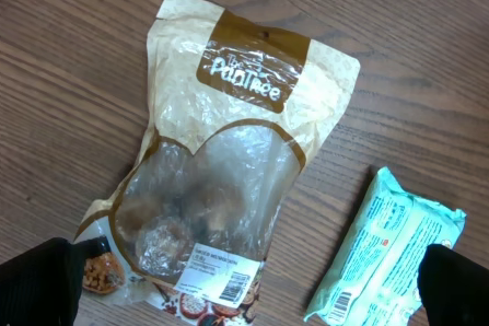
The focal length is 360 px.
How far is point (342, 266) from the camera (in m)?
0.26
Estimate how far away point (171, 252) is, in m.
0.23
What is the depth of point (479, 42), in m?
0.29
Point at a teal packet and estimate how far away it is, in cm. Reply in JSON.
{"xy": [367, 299], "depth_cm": 26.3}
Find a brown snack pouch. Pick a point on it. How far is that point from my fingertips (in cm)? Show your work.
Where the fingertips would meet: pixel (244, 259), depth ≈ 9.5 cm
Brown snack pouch: pixel (252, 84), depth ≈ 25.3 cm
Forward = object depth − fingertip depth = 25.3 − 9.5 = 15.8 cm
Right of the fingertips ≈ 0.4 cm
Down from the fingertips ≈ -6.9 cm
Distance = √(forward² + right² + down²) = √(15.8² + 0.4² + (-6.9)²) = 17.2 cm
